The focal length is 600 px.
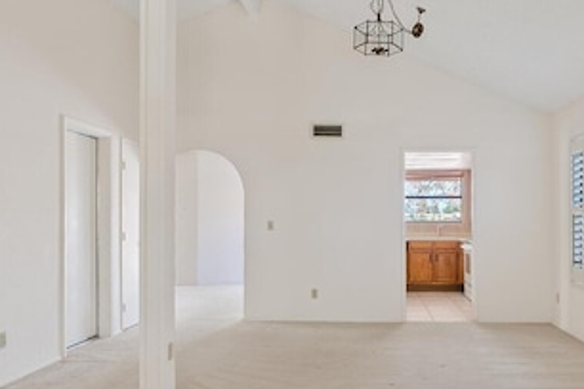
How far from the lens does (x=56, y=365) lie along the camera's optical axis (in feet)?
16.6

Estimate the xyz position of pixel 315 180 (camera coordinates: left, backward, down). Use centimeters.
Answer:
(-30, -687, -17)

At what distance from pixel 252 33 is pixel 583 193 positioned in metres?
4.06

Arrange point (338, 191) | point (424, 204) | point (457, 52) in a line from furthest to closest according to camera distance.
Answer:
point (424, 204)
point (338, 191)
point (457, 52)

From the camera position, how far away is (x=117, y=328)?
20.7 feet

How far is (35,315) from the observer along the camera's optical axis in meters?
4.91

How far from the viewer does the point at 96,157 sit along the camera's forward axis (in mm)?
6198

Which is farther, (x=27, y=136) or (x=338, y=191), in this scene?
(x=338, y=191)

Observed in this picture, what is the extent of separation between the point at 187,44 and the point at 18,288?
3.60 m

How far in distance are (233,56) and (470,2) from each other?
334 centimetres

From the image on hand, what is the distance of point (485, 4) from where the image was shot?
172 inches

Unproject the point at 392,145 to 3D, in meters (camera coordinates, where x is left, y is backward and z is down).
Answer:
(-1.16, -6.75, -0.56)

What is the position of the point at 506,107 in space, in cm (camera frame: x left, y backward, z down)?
(-245, -655, -99)

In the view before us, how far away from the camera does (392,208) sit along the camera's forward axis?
6.71m

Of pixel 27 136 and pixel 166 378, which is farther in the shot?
pixel 27 136

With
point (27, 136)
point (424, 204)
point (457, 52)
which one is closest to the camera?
point (27, 136)

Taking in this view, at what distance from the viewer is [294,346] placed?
559 cm

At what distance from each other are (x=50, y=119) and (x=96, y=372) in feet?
6.69

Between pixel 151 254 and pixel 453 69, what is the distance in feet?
13.4

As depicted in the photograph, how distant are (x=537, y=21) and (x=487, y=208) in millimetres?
2732

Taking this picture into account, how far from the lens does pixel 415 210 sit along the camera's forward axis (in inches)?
384

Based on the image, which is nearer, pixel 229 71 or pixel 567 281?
pixel 567 281

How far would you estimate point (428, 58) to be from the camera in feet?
21.3
